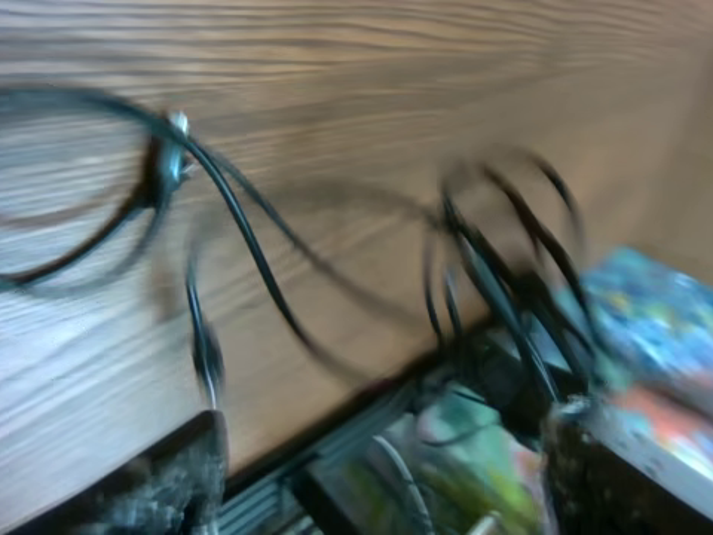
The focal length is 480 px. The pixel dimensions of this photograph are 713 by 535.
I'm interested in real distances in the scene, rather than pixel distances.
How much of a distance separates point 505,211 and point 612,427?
235 millimetres

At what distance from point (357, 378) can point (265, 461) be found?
0.109 m

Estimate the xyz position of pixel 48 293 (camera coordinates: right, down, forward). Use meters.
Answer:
(-0.144, 0.012, 0.235)

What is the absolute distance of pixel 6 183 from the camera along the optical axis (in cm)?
20.2

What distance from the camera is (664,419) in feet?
3.265

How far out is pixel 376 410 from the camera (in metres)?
0.483

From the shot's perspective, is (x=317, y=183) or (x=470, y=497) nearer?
(x=317, y=183)

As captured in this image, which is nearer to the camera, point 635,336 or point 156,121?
point 156,121

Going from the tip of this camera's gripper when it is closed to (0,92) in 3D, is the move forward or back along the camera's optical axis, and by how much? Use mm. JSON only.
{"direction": "forward", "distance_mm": 92}

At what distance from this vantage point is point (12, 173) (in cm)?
20.2

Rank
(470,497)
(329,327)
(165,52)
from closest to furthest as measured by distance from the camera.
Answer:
(165,52) < (329,327) < (470,497)

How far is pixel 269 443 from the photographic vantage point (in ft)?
1.370

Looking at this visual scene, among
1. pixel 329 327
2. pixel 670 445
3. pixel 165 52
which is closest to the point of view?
pixel 165 52

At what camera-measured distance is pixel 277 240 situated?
0.312 metres

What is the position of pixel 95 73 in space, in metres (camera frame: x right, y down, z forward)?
(-0.106, -0.079, 0.203)

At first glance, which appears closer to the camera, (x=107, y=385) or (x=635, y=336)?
(x=107, y=385)

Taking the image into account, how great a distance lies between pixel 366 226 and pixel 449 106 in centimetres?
11.0

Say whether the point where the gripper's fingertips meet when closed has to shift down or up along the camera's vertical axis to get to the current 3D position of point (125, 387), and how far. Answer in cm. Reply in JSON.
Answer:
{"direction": "down", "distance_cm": 3.6}

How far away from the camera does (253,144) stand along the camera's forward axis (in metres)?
0.267

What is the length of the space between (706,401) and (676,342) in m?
0.132

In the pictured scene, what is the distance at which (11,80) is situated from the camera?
0.187m

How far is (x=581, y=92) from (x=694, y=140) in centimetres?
46.3

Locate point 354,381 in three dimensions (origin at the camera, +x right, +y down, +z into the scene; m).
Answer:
(-0.001, 0.108, 0.461)

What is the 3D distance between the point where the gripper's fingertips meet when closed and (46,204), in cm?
19.4

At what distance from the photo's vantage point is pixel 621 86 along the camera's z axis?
544 millimetres

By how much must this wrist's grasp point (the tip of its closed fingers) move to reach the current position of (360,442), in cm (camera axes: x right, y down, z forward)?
(-0.1, 14.3, 39.5)

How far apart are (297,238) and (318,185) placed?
0.125 ft
